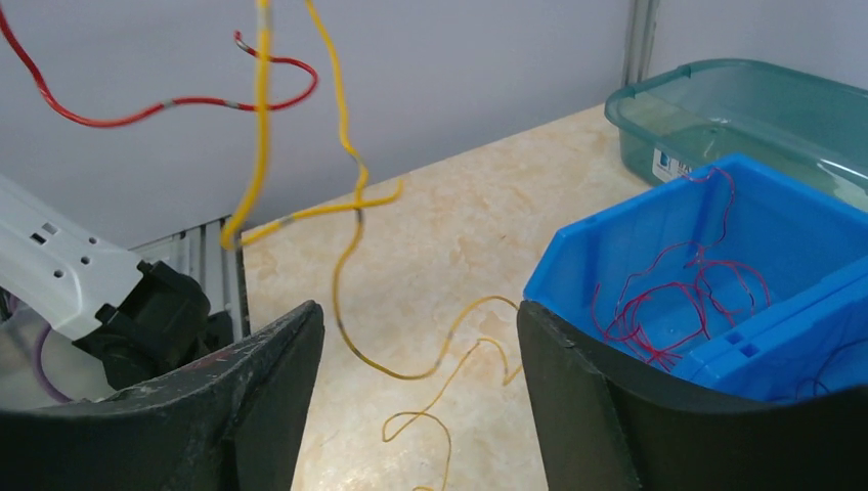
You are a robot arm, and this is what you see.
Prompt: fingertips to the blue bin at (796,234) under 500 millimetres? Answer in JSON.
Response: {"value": true}

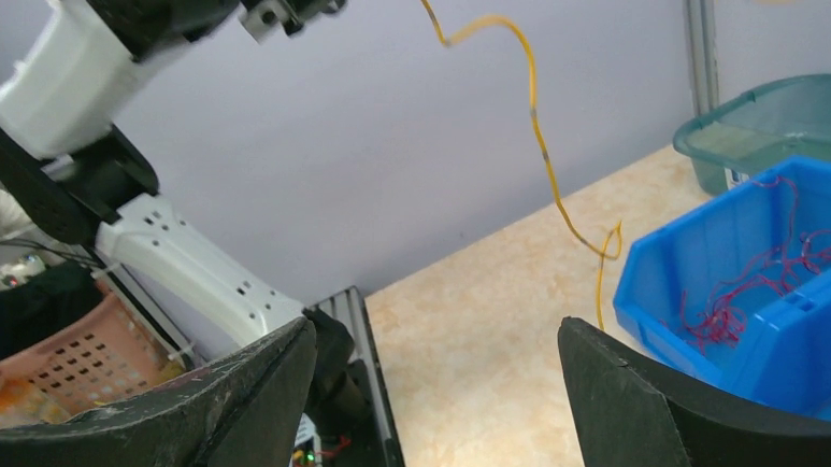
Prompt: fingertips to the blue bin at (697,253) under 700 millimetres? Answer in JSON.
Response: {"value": true}

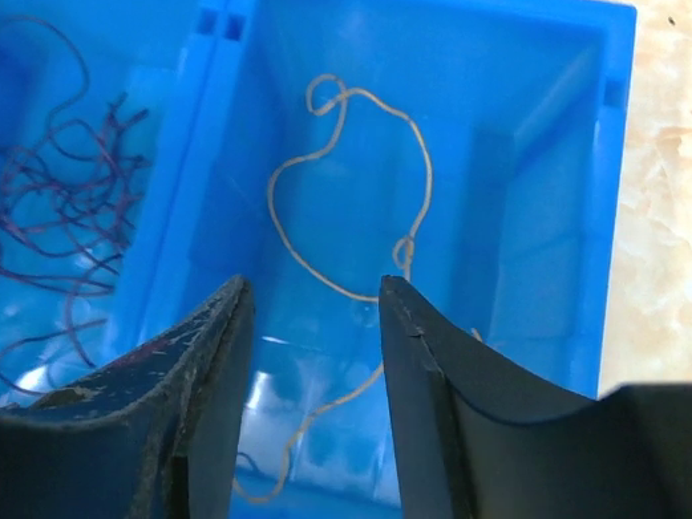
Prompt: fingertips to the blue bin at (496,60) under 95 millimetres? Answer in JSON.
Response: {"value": false}

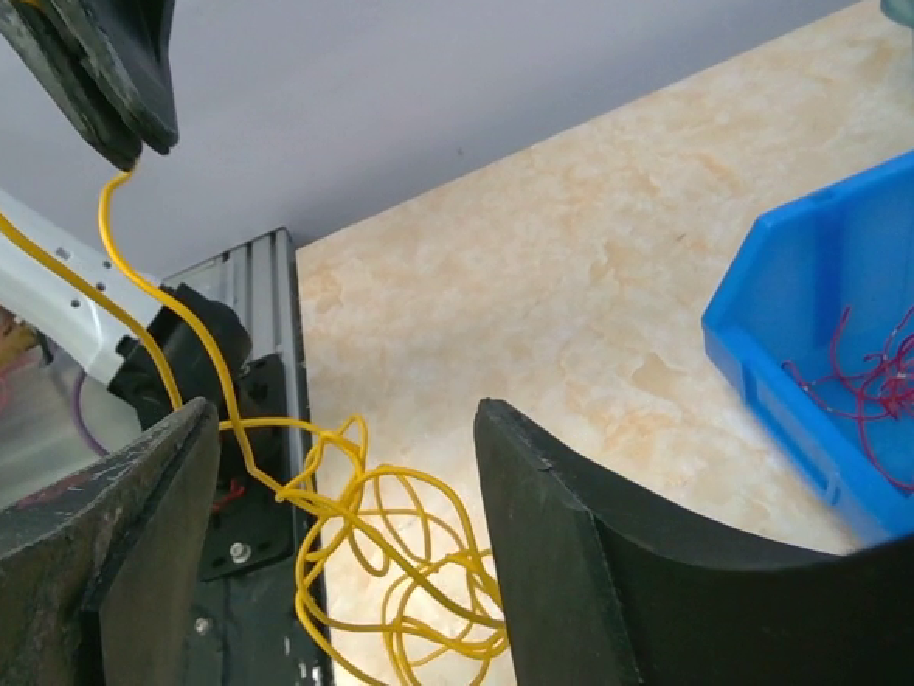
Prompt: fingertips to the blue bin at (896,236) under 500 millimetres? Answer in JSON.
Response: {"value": true}

